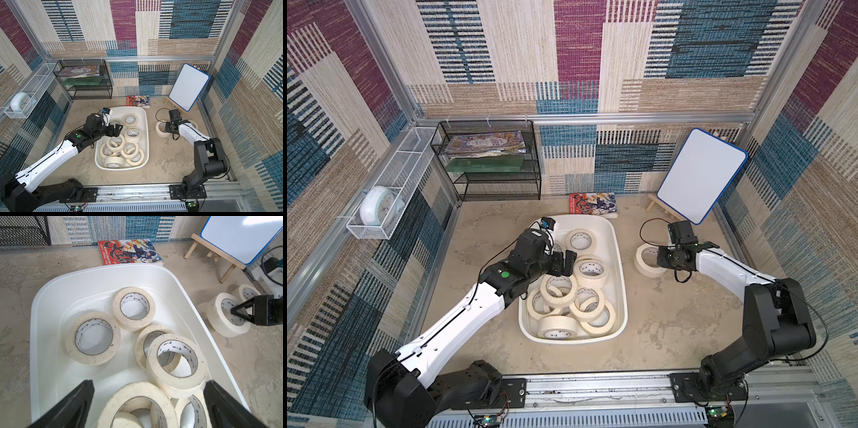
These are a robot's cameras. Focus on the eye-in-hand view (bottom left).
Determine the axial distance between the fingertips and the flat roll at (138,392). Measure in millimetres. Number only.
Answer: 50
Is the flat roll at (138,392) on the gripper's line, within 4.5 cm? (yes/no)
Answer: No
